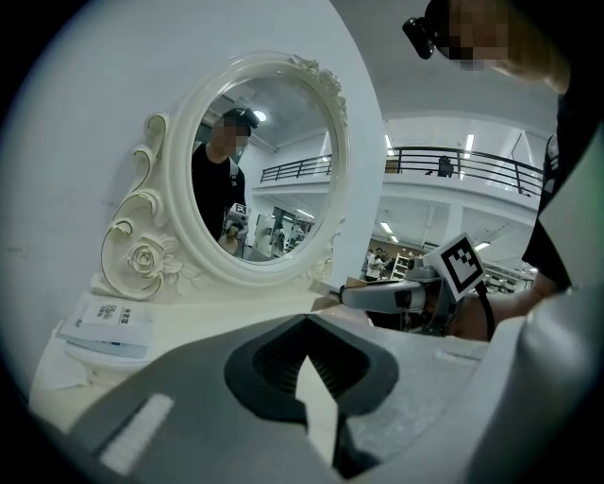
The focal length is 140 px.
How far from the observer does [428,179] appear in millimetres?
2052

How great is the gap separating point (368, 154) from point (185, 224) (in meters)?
0.877

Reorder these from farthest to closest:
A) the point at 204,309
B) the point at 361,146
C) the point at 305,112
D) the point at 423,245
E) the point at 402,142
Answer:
the point at 423,245
the point at 402,142
the point at 361,146
the point at 305,112
the point at 204,309

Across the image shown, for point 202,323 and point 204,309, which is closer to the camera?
point 202,323

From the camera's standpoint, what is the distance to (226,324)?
0.757 feet

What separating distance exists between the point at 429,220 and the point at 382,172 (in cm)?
321.2

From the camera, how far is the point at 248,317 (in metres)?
0.279

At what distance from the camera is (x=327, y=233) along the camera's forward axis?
0.511 meters

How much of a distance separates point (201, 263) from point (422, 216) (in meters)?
4.139

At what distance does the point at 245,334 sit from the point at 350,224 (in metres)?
0.655

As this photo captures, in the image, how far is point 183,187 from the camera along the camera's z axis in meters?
0.183

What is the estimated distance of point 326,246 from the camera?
51.8cm

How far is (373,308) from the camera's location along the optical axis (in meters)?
0.155

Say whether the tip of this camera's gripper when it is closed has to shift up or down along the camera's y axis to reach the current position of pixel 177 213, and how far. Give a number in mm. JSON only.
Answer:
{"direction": "up", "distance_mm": 103}

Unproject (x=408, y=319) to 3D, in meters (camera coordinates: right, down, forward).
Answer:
(0.157, 0.114, 0.172)

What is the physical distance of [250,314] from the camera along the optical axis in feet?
0.963

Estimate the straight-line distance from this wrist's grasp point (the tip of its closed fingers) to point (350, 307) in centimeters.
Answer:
8.4

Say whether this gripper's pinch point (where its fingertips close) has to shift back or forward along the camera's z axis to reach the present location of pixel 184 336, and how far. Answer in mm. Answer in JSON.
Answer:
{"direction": "forward", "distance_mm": 50}

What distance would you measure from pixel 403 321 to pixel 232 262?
329mm

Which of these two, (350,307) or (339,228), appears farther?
(339,228)

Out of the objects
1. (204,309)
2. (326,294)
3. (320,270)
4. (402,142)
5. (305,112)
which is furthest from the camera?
(402,142)

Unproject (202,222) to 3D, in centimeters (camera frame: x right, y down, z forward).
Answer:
(-18.2, -3.8, 22.3)

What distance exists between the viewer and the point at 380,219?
156.00 inches

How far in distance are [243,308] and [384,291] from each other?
0.302 metres

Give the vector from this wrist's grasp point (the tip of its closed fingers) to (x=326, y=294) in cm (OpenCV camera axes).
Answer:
(2.3, 1.8, 8.1)

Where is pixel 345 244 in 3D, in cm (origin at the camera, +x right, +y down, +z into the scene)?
(20.1, 0.4, 66.5)
